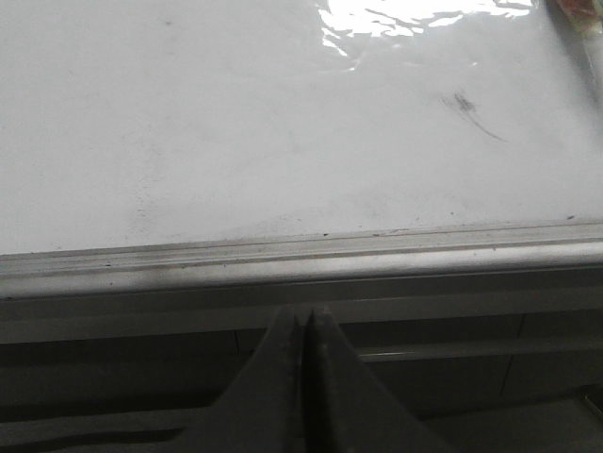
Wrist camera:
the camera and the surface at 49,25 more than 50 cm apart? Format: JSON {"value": false}
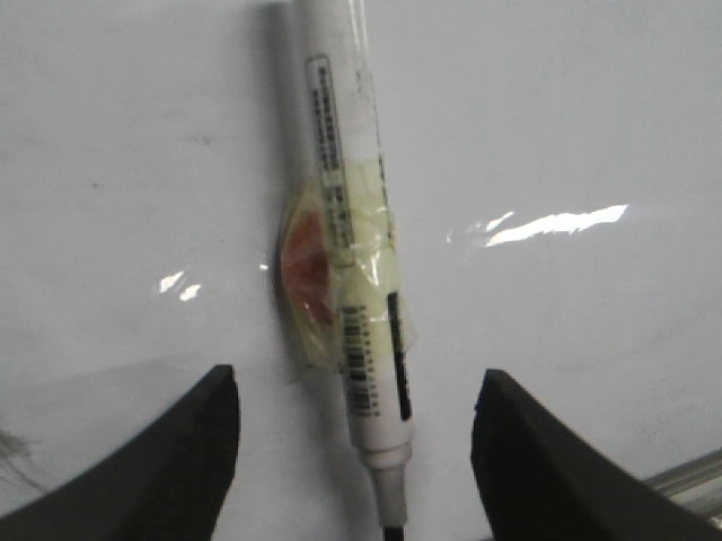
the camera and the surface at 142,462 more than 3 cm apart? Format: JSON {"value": true}
